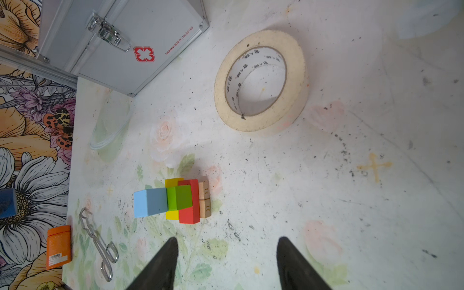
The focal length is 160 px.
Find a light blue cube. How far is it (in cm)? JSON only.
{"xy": [150, 199], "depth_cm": 20.2}
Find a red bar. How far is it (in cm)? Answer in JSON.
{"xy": [189, 214], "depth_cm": 23.8}
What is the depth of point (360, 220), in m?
0.161
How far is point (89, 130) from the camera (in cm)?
53.9
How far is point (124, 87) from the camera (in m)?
0.372
